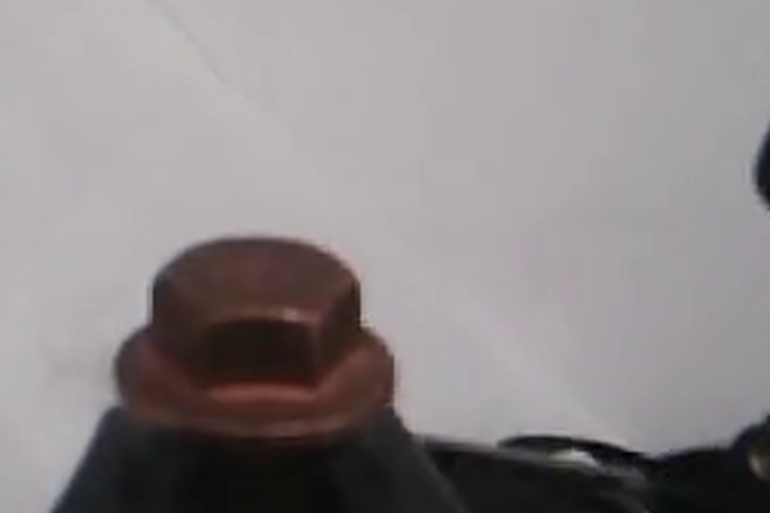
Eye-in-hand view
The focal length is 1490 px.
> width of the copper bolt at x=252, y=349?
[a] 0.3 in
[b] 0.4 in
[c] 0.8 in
[c]
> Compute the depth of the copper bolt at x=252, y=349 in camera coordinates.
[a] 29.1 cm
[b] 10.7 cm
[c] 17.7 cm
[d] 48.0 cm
[b]
